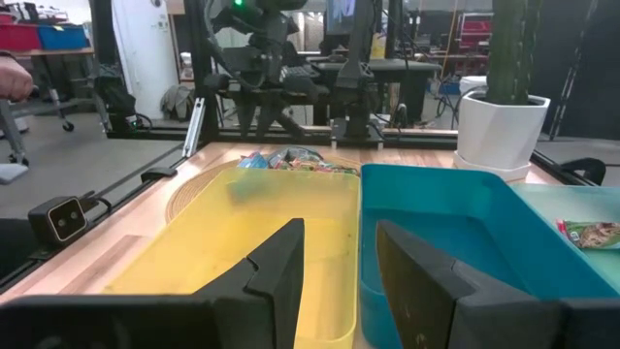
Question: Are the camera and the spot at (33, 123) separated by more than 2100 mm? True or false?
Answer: True

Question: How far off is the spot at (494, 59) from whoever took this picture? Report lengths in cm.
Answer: 53.9 cm

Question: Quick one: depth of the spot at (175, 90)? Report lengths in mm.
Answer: 4179 mm

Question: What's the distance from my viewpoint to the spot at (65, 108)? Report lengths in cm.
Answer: 391.4 cm

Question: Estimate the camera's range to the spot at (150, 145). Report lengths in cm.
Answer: 83.0 cm

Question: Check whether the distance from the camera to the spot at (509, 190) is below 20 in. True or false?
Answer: True

